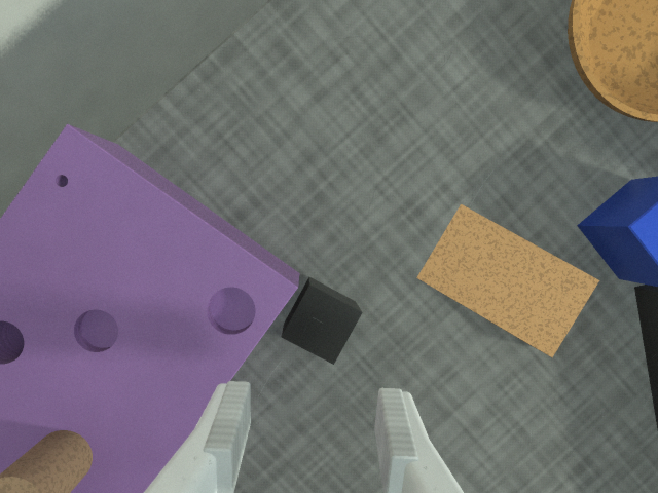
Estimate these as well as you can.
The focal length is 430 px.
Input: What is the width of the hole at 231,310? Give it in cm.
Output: 2.1
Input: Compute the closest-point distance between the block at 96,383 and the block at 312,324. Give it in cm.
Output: 0.6
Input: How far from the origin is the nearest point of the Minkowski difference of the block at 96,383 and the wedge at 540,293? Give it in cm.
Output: 6.7
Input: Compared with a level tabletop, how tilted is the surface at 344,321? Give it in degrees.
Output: 0
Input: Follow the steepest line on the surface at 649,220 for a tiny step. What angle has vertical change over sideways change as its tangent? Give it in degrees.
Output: 1
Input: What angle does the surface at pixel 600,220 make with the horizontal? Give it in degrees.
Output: 90
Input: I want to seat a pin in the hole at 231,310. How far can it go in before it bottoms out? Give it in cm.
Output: 0.8
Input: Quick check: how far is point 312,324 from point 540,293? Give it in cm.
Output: 12.7
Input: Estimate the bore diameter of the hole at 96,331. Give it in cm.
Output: 1.9
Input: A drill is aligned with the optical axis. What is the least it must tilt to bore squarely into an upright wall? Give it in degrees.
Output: 85
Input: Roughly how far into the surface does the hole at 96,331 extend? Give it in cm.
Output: 0.7
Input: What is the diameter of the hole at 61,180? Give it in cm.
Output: 0.5
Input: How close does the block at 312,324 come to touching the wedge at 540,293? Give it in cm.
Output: 3.7
